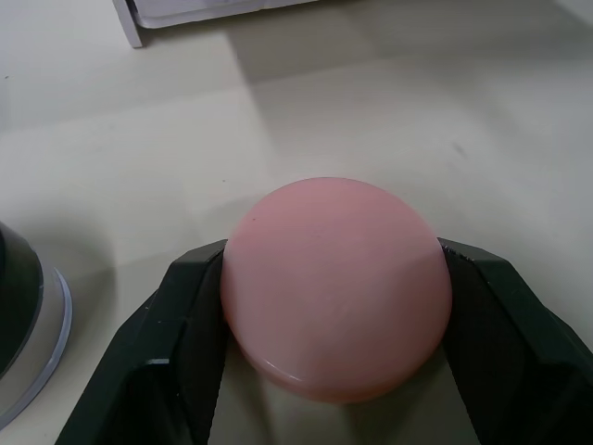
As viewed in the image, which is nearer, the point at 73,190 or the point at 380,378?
the point at 380,378

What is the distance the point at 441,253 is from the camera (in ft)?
0.292

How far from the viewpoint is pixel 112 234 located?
10.8 cm

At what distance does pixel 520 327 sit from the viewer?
0.061 meters

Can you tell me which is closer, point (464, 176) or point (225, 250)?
point (225, 250)

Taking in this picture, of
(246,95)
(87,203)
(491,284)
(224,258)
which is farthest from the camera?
(246,95)

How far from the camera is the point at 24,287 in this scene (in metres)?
0.076

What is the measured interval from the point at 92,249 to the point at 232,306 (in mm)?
52

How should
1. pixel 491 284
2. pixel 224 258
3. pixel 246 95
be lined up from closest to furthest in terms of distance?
pixel 491 284 → pixel 224 258 → pixel 246 95

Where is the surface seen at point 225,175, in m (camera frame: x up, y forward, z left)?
(0.015, 0.121, 0.023)

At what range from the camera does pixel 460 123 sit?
0.452 ft

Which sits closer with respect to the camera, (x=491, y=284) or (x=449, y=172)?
(x=491, y=284)

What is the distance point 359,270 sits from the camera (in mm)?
83

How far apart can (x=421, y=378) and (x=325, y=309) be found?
0.087ft

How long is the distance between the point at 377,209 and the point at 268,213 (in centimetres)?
2.8

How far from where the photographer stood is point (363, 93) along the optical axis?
14.8cm

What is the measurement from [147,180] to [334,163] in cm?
6.3

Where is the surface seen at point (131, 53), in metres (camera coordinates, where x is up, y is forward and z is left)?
(0.076, 0.165, 0.075)

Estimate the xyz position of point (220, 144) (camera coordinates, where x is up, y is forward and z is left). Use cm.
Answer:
(2.8, 13.1, 2.7)

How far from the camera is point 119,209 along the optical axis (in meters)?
0.114

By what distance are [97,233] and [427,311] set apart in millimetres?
94

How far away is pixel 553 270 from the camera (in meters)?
0.095
